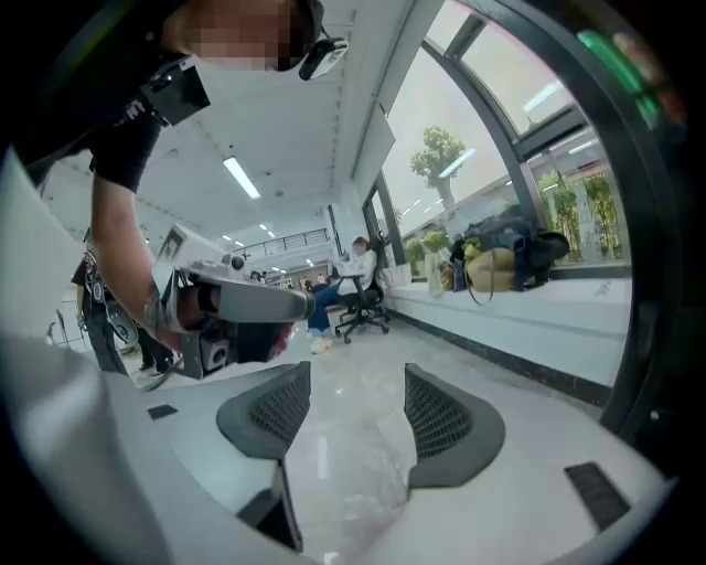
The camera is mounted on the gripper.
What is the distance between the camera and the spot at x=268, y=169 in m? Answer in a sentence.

The range from the camera to the spot at x=268, y=169 is 2.36 metres.

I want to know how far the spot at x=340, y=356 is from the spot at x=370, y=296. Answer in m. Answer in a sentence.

The straight-line distance between the spot at x=340, y=356 and the spot at x=370, y=296 is 0.65 metres.

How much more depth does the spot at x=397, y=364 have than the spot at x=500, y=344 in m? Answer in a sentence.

The distance from the camera to the spot at x=397, y=364 exceeds that to the spot at x=500, y=344 by 0.36 metres.

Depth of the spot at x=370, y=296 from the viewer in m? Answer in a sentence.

Seen from the camera, the spot at x=370, y=296 lies at a depth of 1.66 metres.

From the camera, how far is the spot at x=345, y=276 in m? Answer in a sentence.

From the lens, the spot at x=345, y=276 is about 1.55 metres away.

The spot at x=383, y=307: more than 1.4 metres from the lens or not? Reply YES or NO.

YES.

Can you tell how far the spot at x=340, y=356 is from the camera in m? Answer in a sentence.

The distance between the lens and the spot at x=340, y=356 is 1.32 metres.

